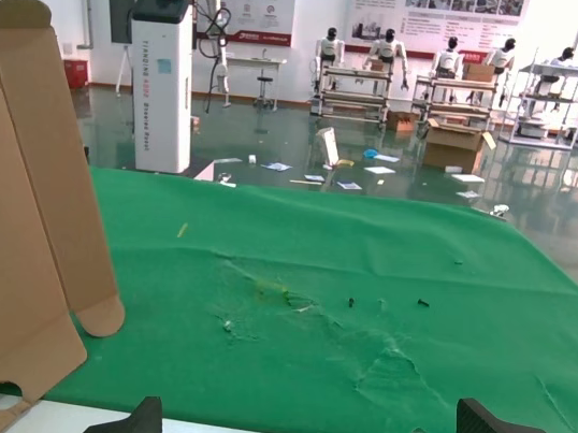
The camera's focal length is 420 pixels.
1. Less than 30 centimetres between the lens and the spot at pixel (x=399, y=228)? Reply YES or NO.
NO
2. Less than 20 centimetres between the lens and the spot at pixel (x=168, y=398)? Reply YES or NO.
NO
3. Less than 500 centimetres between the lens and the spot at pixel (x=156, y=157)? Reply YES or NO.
YES
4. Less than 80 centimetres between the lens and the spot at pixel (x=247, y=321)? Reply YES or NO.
YES
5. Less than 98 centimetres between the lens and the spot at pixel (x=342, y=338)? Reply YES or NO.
YES
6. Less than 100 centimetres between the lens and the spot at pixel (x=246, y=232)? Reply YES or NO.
YES
